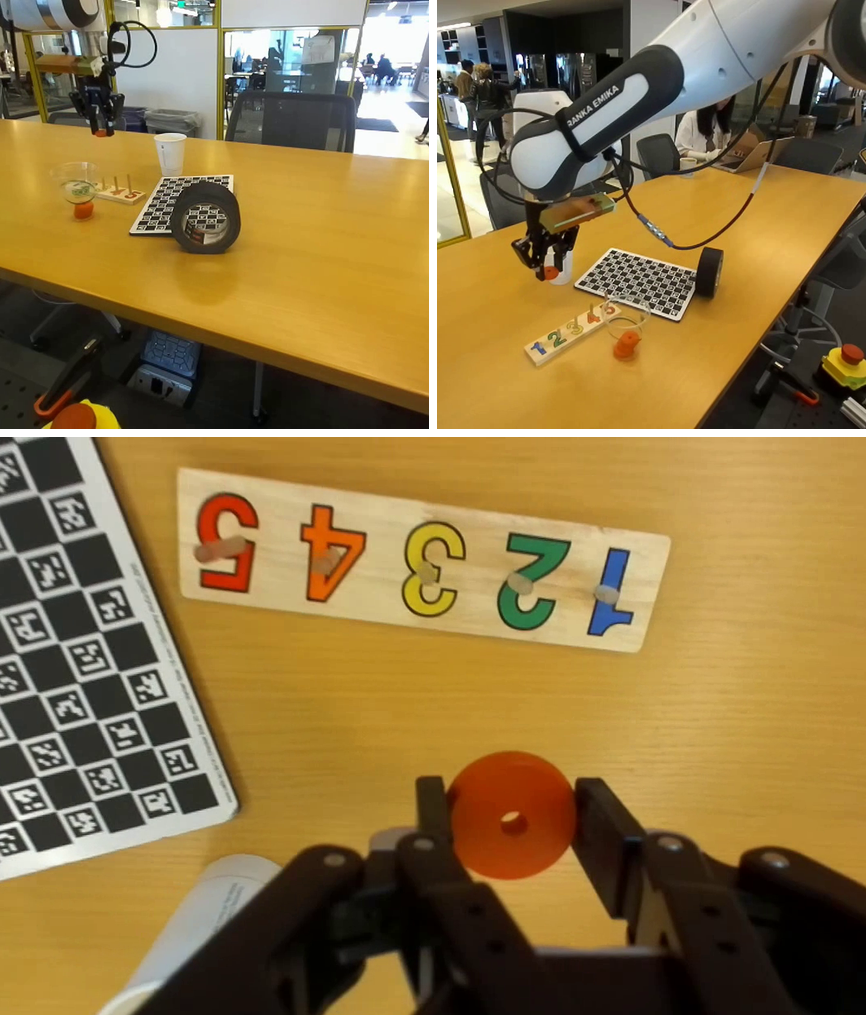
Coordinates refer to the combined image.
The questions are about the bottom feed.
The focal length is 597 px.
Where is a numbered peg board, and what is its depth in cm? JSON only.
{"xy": [376, 543], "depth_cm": 26.1}
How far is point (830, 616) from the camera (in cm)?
29.2
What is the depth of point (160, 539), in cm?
26.9
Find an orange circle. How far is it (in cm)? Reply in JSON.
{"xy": [509, 783], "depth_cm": 15.8}
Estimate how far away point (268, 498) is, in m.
0.253
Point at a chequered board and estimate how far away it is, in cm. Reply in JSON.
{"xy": [27, 681], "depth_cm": 28.1}
